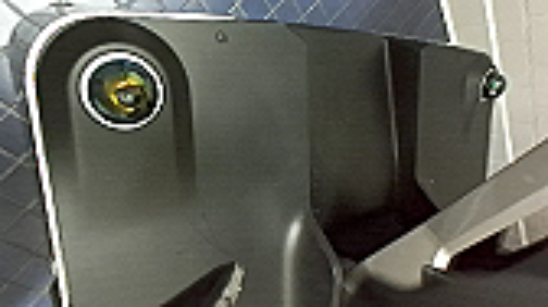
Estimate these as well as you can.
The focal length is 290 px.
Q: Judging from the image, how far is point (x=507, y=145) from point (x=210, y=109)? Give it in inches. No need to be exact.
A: 48
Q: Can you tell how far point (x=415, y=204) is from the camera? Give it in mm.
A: 420
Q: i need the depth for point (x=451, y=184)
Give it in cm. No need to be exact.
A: 47
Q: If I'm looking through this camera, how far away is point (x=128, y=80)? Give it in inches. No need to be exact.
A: 8
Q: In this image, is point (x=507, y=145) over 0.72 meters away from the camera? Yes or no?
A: yes
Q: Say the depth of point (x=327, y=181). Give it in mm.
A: 366
